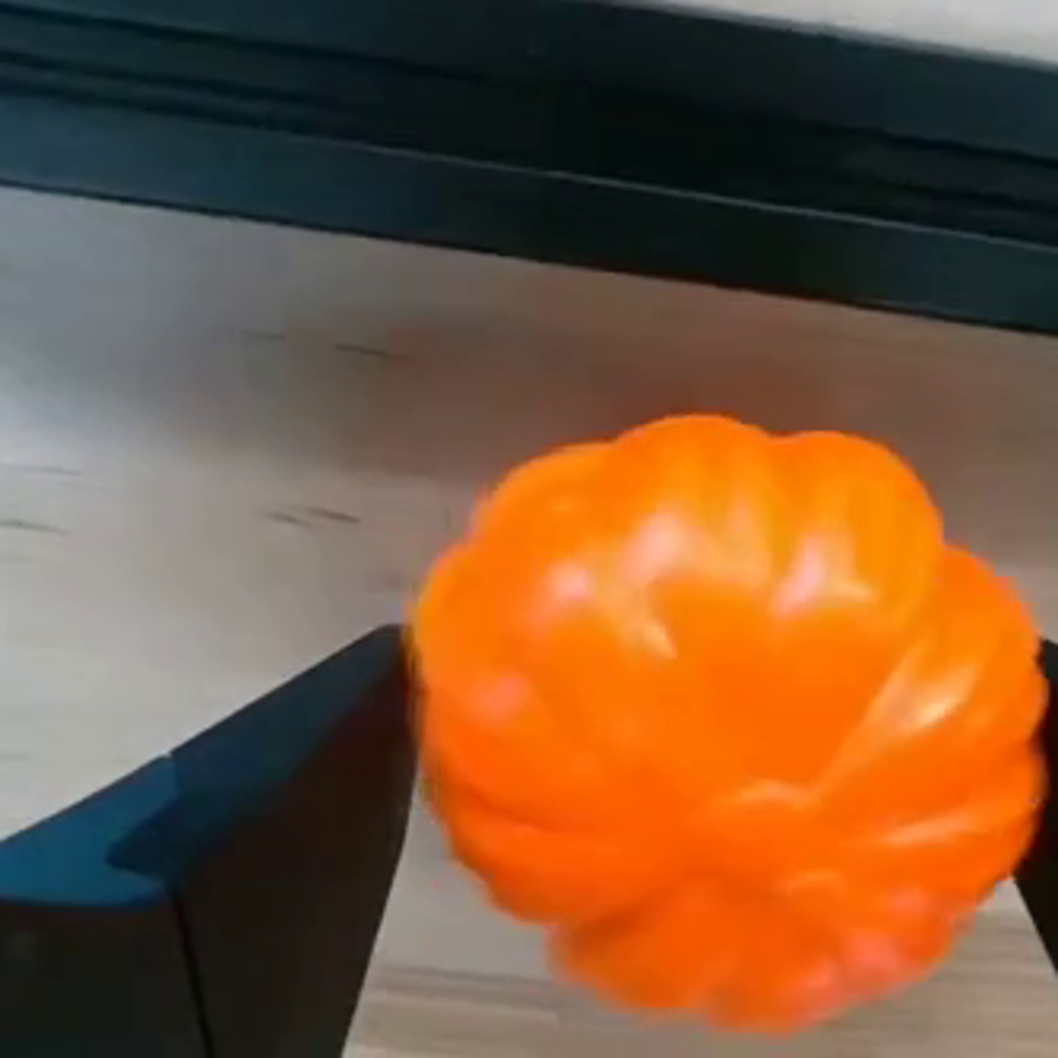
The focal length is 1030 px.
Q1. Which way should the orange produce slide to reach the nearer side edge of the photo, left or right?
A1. Right

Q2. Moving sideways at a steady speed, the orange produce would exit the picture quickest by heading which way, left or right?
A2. Right

